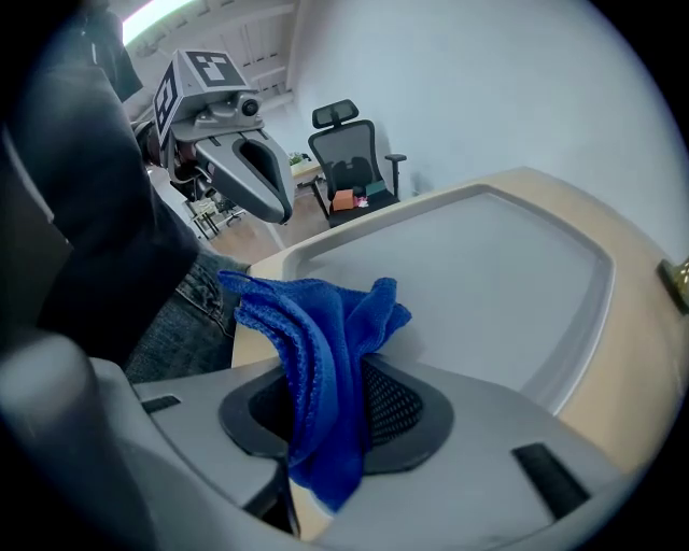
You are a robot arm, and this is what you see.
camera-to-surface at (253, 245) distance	88.4 inches
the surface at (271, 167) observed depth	5.3 inches
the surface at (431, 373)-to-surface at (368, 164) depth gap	42.2 inches
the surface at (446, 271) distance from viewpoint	5.8 inches
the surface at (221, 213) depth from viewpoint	147.0 inches
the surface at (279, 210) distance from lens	5.0 inches
